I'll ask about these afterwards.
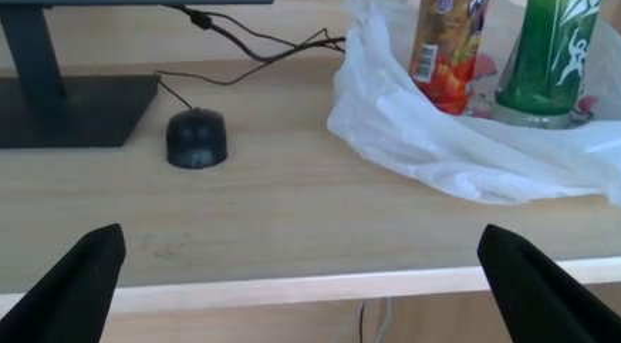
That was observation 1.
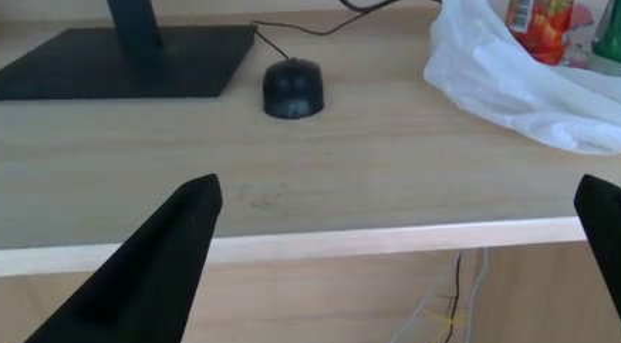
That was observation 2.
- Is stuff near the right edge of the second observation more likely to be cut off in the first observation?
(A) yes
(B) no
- B
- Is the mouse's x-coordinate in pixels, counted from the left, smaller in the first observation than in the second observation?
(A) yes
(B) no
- A
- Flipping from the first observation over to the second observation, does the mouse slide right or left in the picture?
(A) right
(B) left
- A
